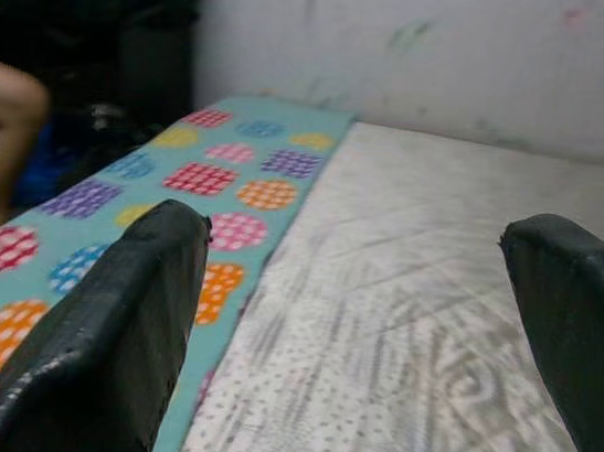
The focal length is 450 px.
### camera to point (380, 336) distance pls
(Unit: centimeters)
About 61.5 cm.

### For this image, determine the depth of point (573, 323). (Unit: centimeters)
About 7.6 cm.

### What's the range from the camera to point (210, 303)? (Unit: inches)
About 25.1 in.

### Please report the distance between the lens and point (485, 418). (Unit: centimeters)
About 51.9 cm.

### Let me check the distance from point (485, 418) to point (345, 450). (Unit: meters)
About 0.172 m.

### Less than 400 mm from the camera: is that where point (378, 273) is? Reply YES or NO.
NO.

